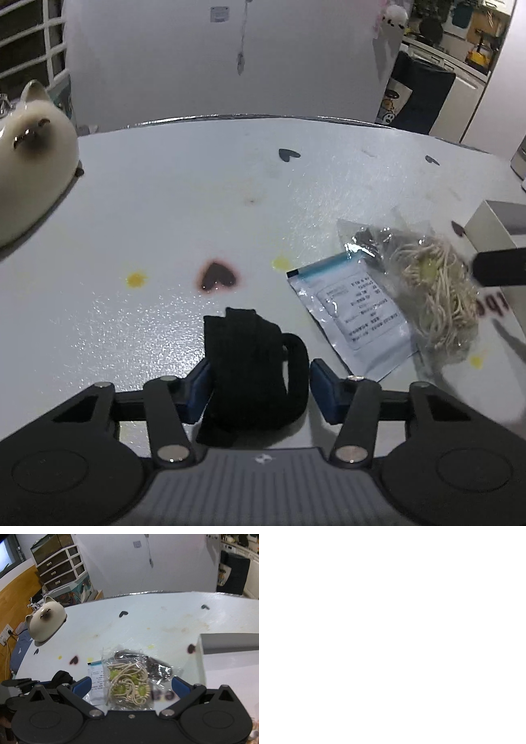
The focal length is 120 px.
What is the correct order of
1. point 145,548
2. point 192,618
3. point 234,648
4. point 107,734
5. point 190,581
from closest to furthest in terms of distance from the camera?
1. point 107,734
2. point 234,648
3. point 192,618
4. point 145,548
5. point 190,581

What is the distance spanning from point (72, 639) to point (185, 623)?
33.2 cm

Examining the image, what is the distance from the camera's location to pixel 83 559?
855mm

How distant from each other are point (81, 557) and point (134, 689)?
1088 millimetres

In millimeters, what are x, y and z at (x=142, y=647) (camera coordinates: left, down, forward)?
(-29, 19, 280)

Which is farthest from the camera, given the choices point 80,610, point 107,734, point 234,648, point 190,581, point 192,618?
point 190,581

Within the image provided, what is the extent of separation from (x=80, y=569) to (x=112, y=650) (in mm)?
898

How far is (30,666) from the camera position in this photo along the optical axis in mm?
329

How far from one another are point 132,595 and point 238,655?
15.61 inches

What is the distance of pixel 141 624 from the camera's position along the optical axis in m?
0.330

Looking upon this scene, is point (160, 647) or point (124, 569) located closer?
point (160, 647)

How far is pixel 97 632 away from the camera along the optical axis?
1.148 feet

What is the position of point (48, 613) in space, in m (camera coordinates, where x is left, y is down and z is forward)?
(0.292, -0.097, 0.369)

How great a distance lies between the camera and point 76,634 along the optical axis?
1.206ft

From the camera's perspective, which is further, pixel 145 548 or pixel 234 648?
pixel 145 548

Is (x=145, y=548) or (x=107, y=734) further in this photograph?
(x=145, y=548)

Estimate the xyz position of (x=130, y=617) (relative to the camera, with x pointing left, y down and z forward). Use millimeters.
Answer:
(-4, -64, 359)

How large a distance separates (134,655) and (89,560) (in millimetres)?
1011

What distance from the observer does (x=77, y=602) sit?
857 millimetres

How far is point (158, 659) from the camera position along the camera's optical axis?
23.5 centimetres

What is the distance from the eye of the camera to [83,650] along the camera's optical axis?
31.6cm

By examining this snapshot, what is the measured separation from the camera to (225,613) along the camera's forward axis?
11.42 inches

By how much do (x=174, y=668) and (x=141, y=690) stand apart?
0.086m
